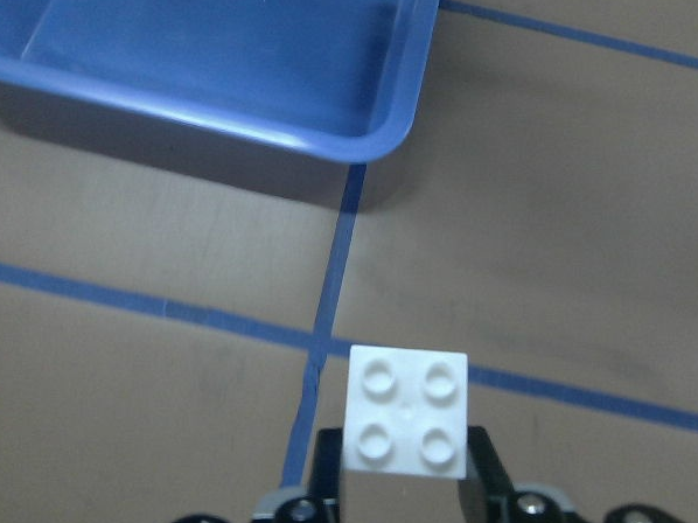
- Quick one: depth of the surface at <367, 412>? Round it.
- 5 inches, roughly.
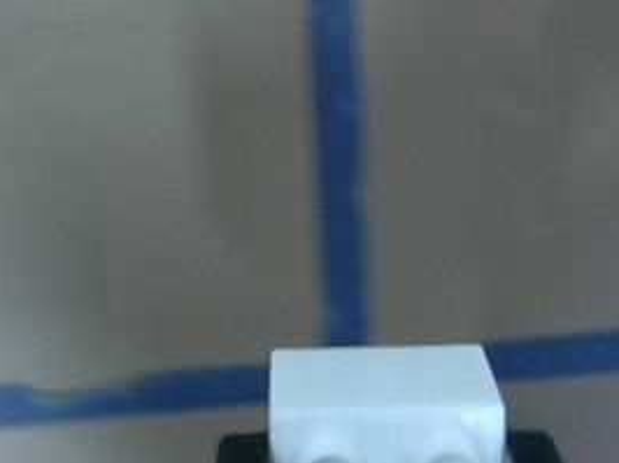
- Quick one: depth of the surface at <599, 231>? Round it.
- 9 inches, roughly.
